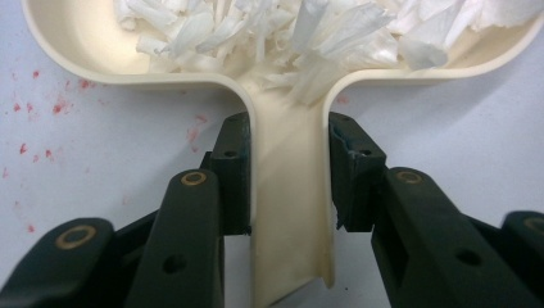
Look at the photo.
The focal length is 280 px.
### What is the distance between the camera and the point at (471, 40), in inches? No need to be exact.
4

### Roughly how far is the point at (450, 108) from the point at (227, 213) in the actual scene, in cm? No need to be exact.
10

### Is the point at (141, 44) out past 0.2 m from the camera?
no

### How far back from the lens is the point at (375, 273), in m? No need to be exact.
0.11

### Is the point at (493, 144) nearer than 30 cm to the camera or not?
yes

